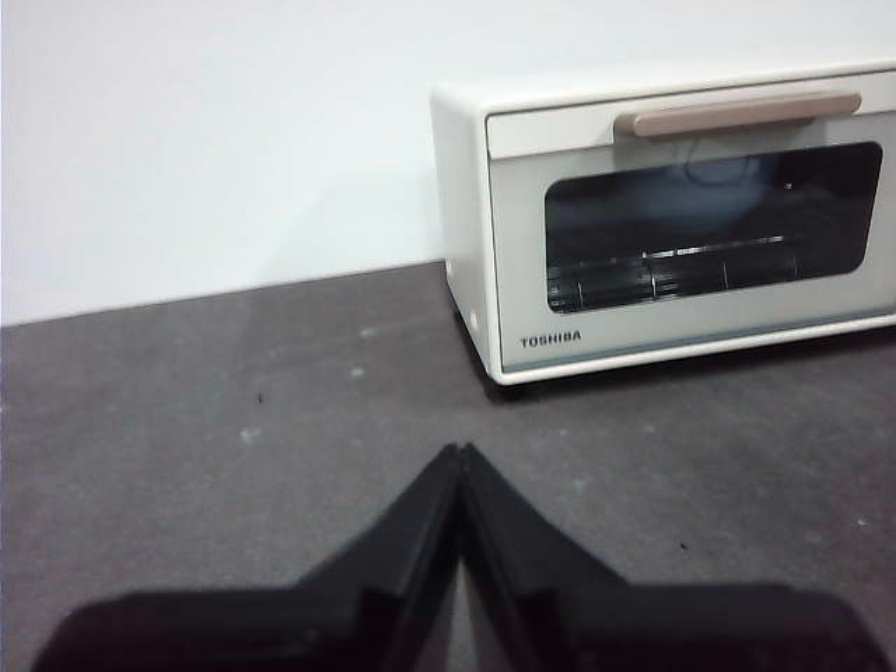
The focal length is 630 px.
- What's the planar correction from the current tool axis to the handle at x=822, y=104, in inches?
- right by 7.8in and up by 2.7in
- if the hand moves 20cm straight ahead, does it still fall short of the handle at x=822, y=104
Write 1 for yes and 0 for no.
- 1
